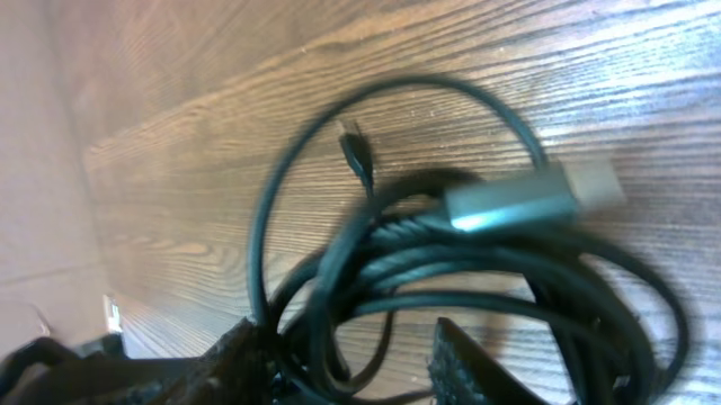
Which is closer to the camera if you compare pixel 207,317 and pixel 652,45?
pixel 652,45
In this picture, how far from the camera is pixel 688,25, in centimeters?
about 13.9 cm
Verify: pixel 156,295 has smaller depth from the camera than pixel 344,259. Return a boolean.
false
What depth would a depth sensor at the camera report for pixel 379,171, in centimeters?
about 24.6 cm
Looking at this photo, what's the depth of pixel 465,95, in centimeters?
about 19.9 cm
